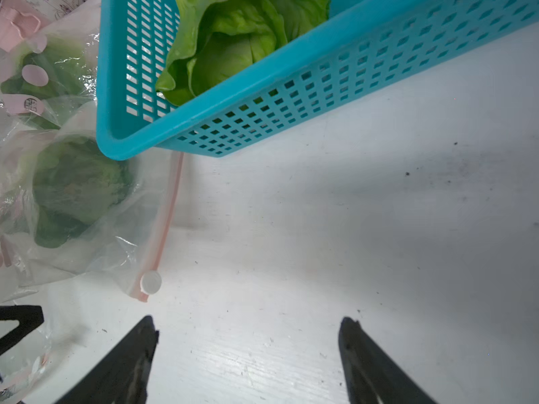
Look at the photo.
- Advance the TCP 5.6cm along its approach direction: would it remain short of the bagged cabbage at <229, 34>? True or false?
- true
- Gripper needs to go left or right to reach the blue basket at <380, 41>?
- right
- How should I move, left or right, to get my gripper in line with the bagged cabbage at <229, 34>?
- left
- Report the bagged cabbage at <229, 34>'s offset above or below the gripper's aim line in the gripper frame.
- up: 11.6cm
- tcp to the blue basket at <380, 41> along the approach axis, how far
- 8.9cm
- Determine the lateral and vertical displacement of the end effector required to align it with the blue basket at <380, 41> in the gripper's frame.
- right: 7.5cm, up: 10.6cm
